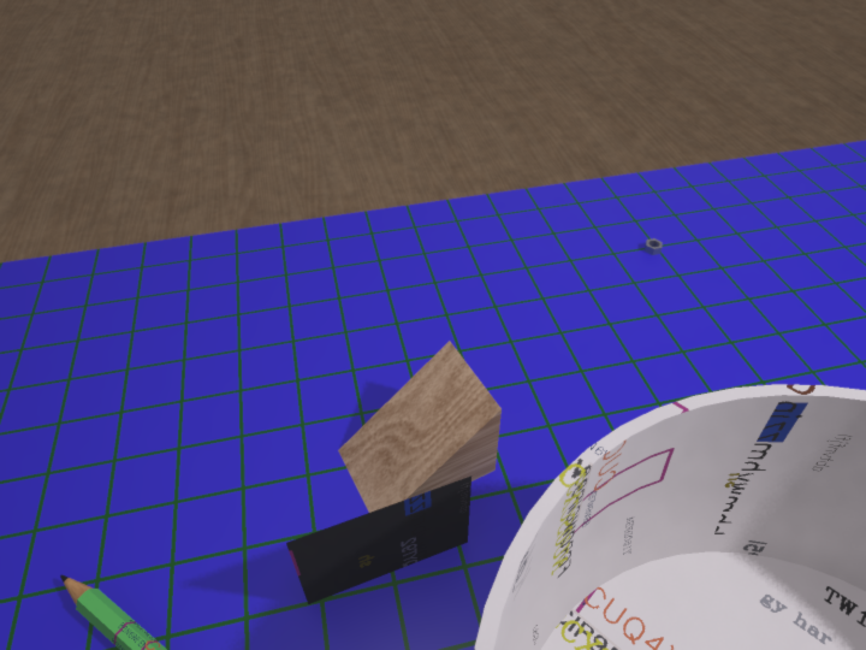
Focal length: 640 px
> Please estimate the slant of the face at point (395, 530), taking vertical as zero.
0 degrees
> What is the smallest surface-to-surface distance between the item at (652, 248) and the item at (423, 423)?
171 mm
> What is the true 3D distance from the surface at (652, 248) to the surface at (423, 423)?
202 mm
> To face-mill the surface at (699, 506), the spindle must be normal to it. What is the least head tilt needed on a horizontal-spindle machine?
7 degrees
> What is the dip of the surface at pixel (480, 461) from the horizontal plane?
90 degrees
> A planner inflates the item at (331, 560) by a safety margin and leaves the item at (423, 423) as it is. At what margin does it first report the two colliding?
5 mm
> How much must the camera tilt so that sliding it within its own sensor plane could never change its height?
45 degrees
